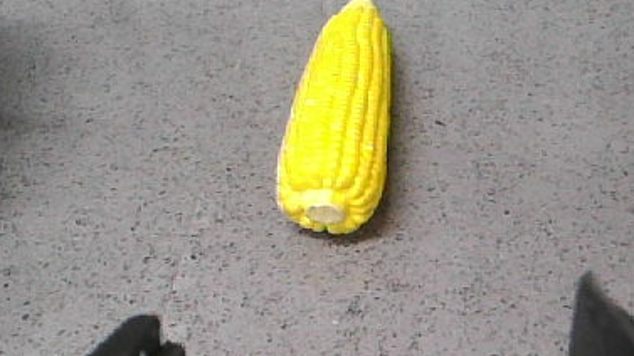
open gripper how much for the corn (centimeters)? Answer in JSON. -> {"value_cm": 4.9}
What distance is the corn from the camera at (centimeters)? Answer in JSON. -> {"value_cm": 37.3}
